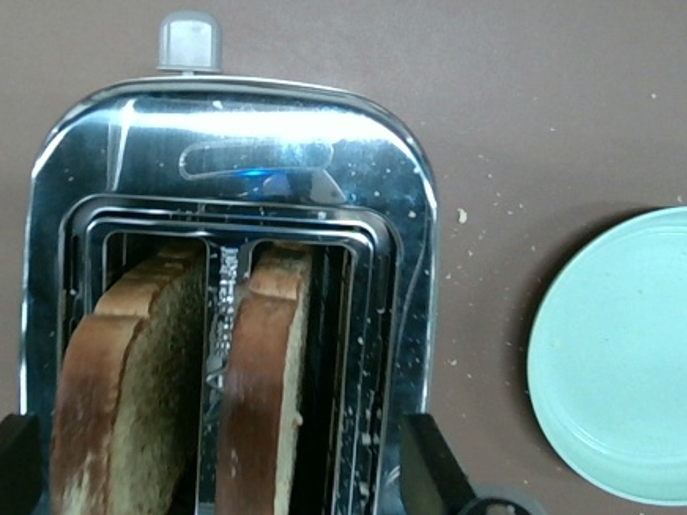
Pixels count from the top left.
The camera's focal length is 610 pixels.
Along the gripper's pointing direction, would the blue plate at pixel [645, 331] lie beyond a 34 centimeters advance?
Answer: No
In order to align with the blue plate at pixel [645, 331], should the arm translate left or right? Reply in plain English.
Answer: Right, no doubt.
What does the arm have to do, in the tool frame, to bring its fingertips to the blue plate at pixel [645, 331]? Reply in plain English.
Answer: It's 26.5 centimeters to the right, 4.9 centimeters down and 23.4 centimeters forward in the gripper's frame.
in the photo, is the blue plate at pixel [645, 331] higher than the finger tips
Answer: Yes.
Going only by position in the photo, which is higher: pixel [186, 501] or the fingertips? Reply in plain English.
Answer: In the photo, the fingertips appear higher than pixel [186, 501].
